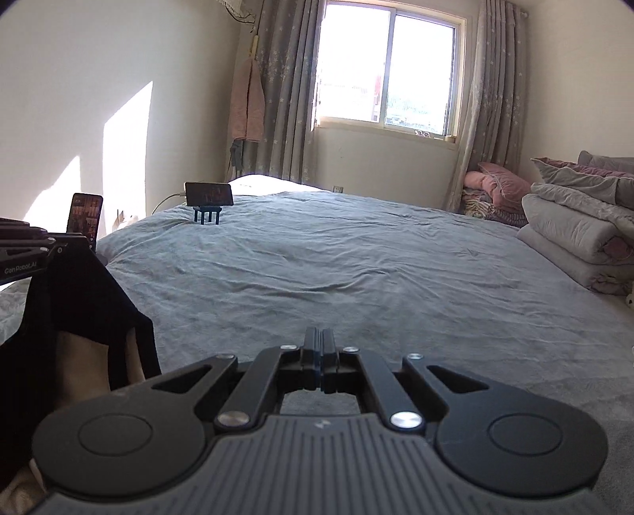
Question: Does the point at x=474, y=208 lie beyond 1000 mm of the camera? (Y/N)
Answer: Y

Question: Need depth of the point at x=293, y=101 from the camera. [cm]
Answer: It's about 220.3 cm away.

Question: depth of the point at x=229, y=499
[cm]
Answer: Approximately 3.4 cm.

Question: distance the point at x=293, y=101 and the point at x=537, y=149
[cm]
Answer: Around 215.2 cm.

